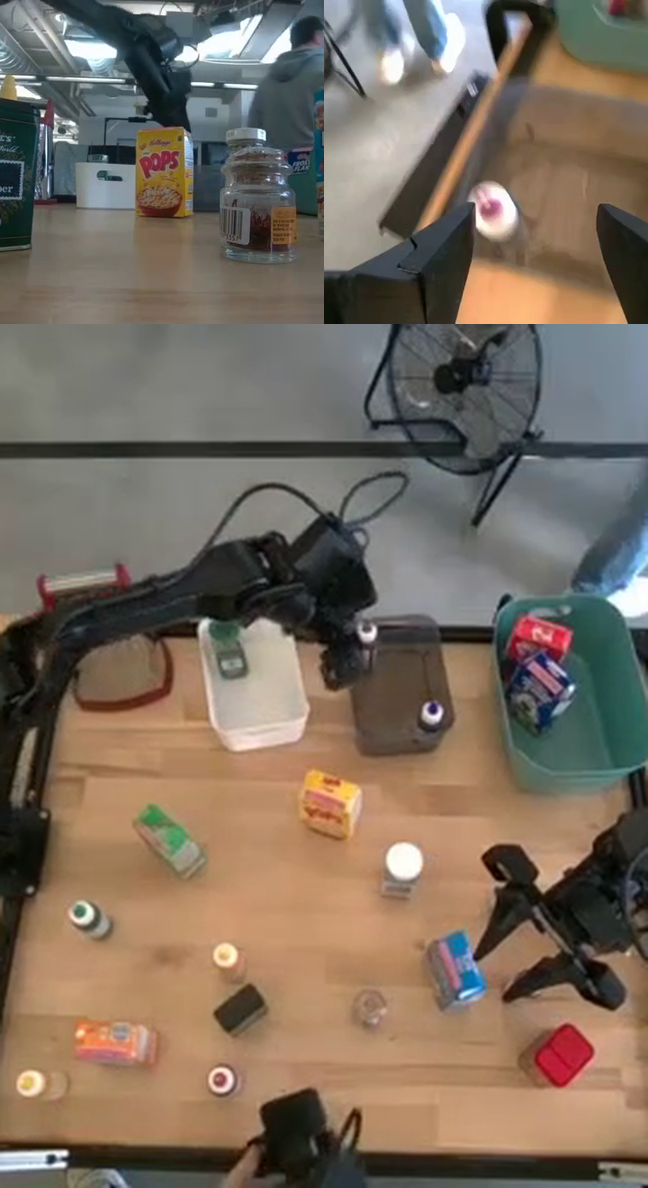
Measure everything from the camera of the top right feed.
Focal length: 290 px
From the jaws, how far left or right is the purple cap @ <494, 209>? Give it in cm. Left by 1.9 cm
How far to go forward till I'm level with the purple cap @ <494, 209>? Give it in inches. 2.3 in
